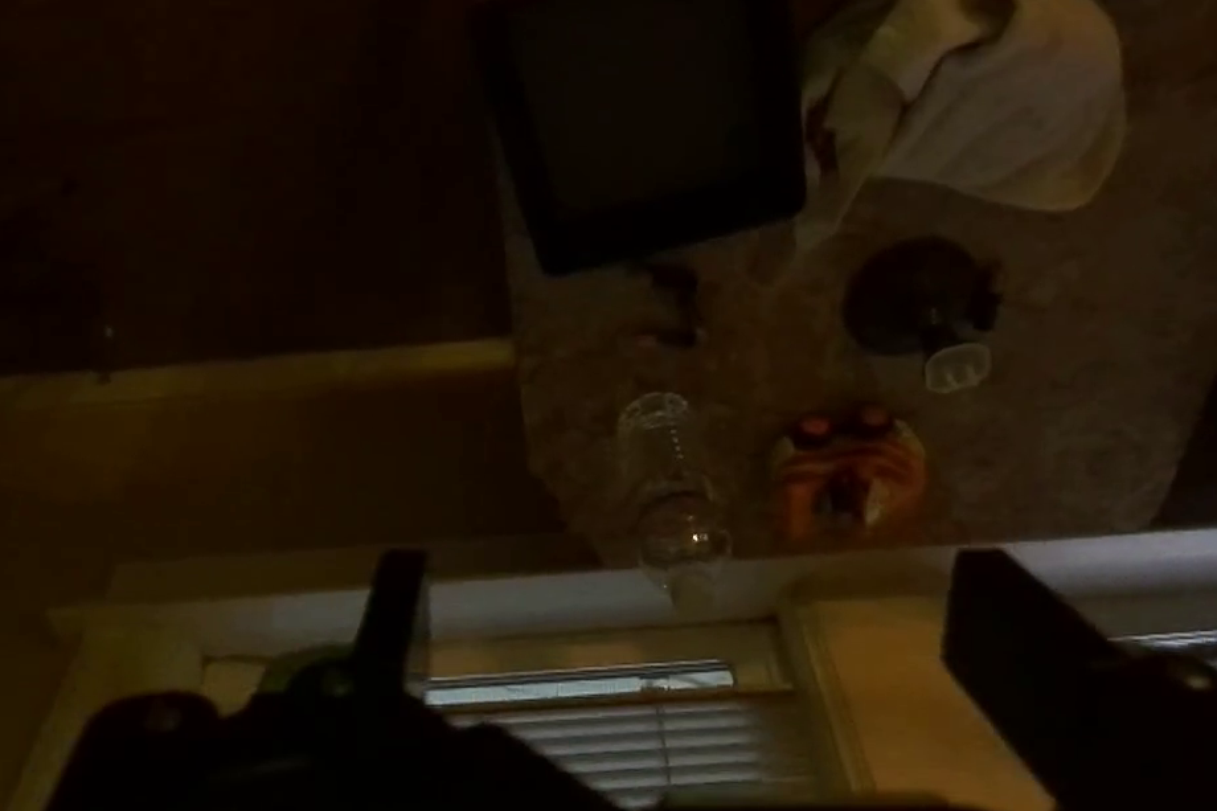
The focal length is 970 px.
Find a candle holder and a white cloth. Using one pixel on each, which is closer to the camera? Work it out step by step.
Candle holder: pixel (909, 298), depth ≈ 67.7 cm
White cloth: pixel (1020, 103), depth ≈ 57.2 cm
Compare the depths: 57.2 < 67.7
Closer: white cloth
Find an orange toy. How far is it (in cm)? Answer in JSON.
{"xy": [849, 482], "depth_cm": 72.9}
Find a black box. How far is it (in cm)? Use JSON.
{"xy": [646, 109], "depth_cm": 60.5}
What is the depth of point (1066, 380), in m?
0.738
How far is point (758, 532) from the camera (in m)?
0.835
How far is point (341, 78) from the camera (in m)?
1.123
